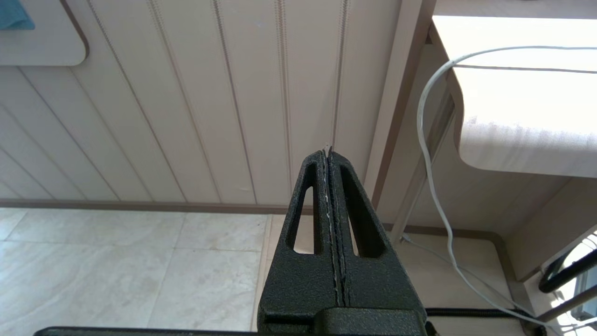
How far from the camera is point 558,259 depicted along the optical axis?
799mm

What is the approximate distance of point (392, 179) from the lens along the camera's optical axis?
82.6 cm

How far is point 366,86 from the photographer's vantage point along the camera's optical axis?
654 mm

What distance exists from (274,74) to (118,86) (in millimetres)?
350

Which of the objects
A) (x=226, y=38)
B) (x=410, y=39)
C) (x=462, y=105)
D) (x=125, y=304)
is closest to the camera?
(x=462, y=105)

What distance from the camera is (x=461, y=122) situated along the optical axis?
0.918ft

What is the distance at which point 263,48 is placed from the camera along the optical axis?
1.975 feet

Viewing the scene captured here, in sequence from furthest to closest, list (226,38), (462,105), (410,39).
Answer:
(226,38)
(410,39)
(462,105)

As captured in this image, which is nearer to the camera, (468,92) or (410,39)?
(468,92)

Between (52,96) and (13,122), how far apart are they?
0.552ft

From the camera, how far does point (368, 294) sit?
70 mm

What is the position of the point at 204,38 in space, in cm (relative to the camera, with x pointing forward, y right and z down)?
(58.8, -18.5, -26.4)

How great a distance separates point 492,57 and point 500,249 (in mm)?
831

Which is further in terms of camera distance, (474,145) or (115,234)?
(115,234)

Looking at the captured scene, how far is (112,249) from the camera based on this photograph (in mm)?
901

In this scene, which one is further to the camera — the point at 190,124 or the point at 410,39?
the point at 190,124

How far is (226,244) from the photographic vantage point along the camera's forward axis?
0.915 metres

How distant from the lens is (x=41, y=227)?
3.162 ft

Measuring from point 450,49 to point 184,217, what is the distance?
876 mm

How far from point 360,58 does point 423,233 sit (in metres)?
0.641

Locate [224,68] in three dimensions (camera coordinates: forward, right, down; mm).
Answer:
(635, -157, -220)

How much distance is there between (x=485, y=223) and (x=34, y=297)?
1.344 metres

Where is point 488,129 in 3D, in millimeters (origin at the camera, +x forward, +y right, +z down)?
(274, 172, -40)
